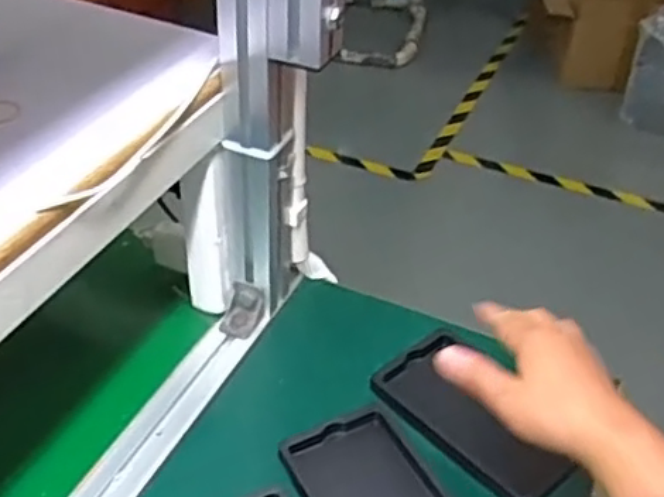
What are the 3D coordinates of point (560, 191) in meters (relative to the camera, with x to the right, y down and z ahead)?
(0.597, -0.149, 2.180)

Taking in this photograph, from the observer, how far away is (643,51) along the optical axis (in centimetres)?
233.0

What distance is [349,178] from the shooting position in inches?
88.23

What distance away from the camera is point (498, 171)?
7.337 feet

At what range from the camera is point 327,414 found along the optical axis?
652 mm

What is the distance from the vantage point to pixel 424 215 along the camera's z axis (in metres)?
2.213

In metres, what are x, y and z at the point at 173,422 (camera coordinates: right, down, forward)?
(-0.123, 0.135, 0.630)

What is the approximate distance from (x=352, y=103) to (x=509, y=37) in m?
0.634

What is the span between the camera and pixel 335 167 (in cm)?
223.3

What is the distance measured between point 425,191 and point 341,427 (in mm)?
1631

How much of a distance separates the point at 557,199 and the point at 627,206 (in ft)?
0.576

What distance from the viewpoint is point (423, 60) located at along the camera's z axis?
2573 mm

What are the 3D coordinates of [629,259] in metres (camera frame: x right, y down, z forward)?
(0.745, 0.028, 2.085)

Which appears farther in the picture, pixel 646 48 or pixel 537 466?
pixel 646 48

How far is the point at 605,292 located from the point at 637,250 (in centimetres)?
13.2

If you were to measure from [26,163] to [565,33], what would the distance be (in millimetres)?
2246

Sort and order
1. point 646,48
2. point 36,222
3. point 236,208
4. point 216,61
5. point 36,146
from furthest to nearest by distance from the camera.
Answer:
point 646,48 → point 236,208 → point 216,61 → point 36,146 → point 36,222

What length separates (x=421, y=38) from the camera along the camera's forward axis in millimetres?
2640

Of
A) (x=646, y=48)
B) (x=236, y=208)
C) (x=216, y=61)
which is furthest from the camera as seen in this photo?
(x=646, y=48)

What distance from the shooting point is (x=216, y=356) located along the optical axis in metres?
0.688

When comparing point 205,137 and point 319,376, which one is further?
point 319,376

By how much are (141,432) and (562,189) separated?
5.721 ft
